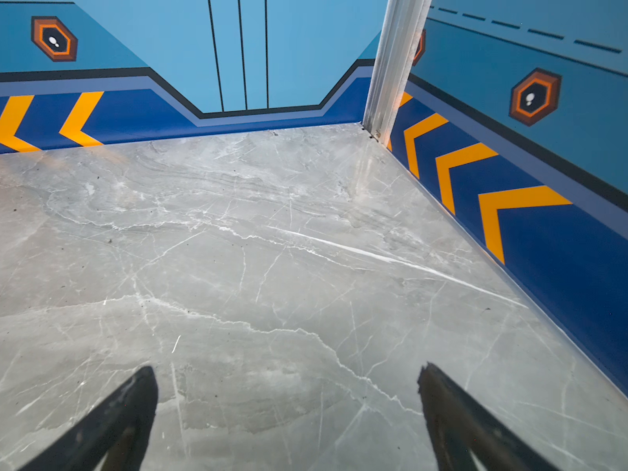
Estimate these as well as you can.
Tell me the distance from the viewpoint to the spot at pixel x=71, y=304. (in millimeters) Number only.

188

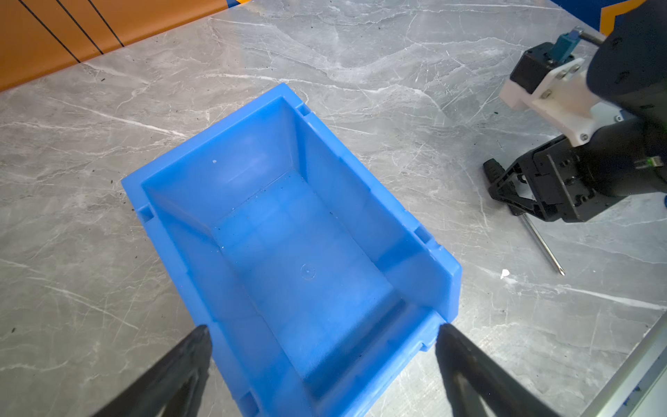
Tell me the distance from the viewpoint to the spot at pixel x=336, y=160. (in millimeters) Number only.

194

